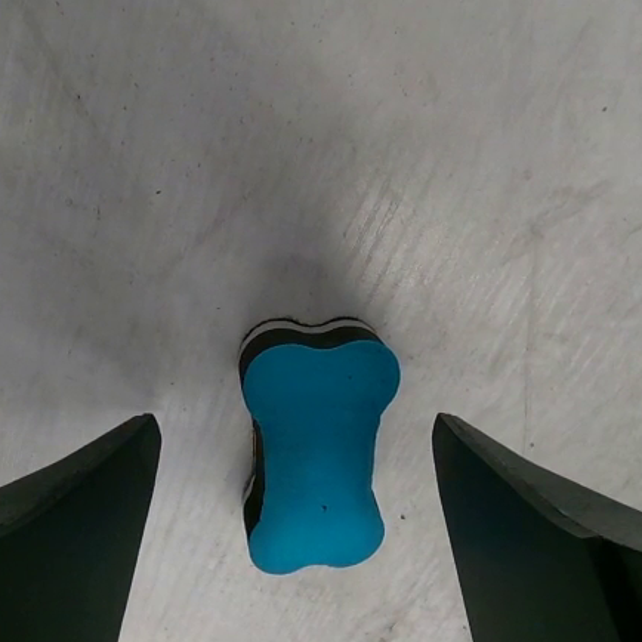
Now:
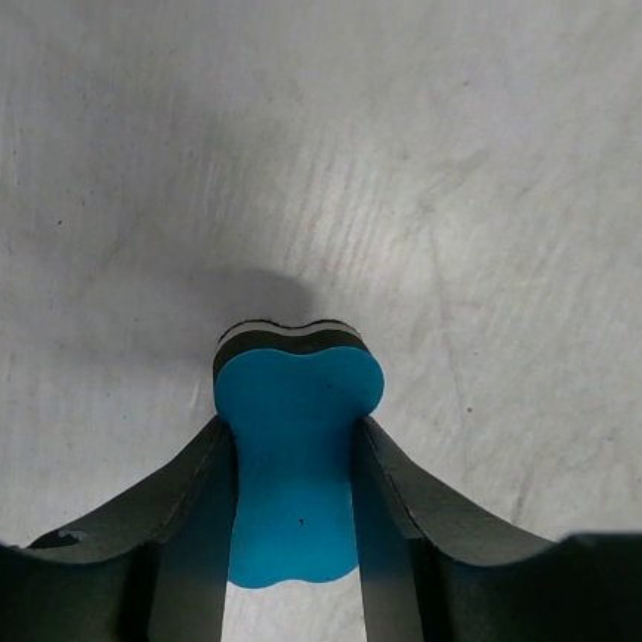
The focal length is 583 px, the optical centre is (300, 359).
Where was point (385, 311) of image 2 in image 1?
[472, 333]
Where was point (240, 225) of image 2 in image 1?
[346, 223]
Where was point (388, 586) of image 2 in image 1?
on the gripper
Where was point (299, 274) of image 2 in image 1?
[396, 283]
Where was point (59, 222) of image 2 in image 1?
[158, 192]
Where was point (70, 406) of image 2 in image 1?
[129, 389]
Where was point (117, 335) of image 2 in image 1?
[195, 321]
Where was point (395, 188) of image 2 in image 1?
[510, 208]
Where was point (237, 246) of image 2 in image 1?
[338, 244]
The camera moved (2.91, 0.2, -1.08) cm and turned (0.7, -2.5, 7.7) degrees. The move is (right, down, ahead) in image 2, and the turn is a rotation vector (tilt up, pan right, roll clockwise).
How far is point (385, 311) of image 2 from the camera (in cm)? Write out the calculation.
Match in image 1: (472, 333)
Lens distortion: small
With the camera's turn undone = (472, 333) rotated by (-0.7, 2.5, -7.7) degrees = (495, 315)
Shift in x = 495 − 385 = 110 px
Pixels from centre = 495 − 300 = 195 px
Depth = (focal length × move right − pixels from centre × move ahead) ÷ shift = (583 × 2.91 − 195 × (-1.08)) ÷ 110 = (1696.53 − (-210.6)) ÷ 110 = 1907.13 ÷ 110 = 17.3 cm
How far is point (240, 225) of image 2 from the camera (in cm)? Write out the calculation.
Match in image 1: (346, 223)
Lens distortion: small
With the camera's turn undone = (346, 223) rotated by (-0.7, 2.5, -7.7) degrees = (353, 223)
Shift in x = 353 − 240 = 113 px
Pixels from centre = 353 − 300 = 53 px
Depth = (focal length × move right − pixels from centre × move ahead) ÷ shift = (583 × 2.91 − 53 × (-1.08)) ÷ 113 = (1696.53 − (-57.24)) ÷ 113 = 1753.77 ÷ 113 = 15.5 cm
